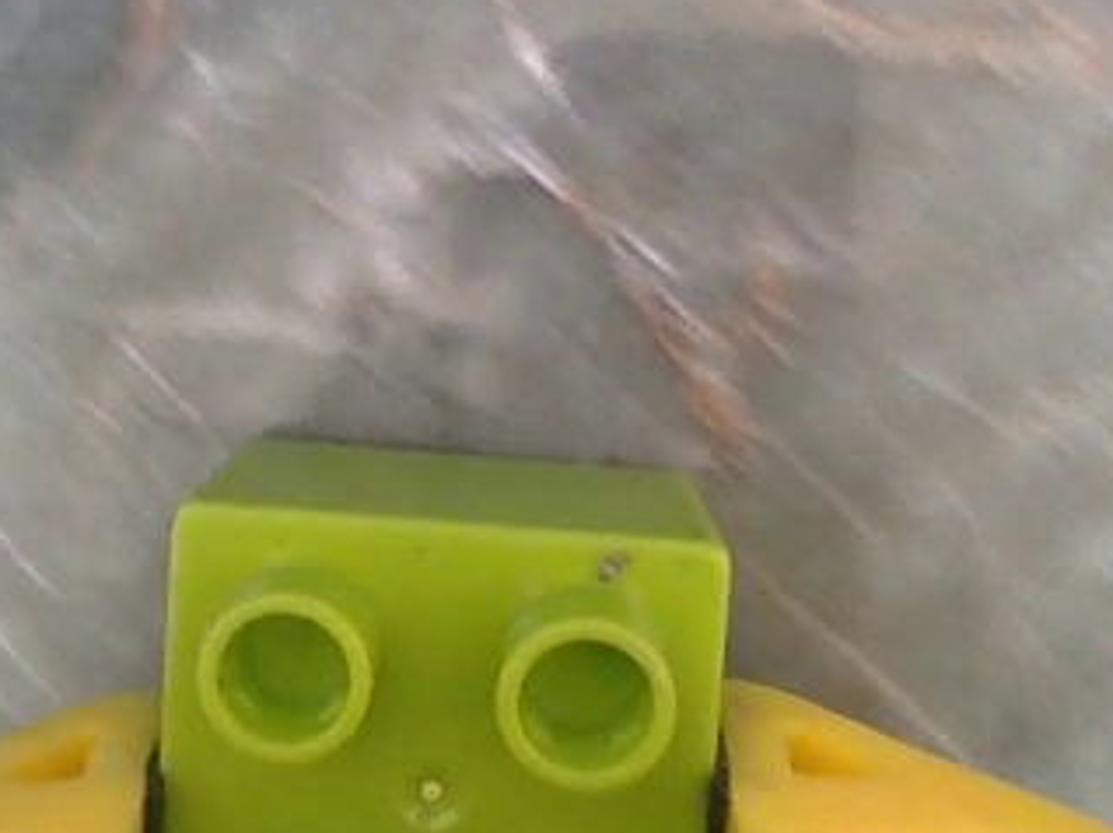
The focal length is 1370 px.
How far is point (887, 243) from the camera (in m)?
0.092
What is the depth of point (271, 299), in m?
0.098
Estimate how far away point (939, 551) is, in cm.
9.3
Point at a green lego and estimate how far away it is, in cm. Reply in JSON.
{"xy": [439, 750], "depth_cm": 7.8}
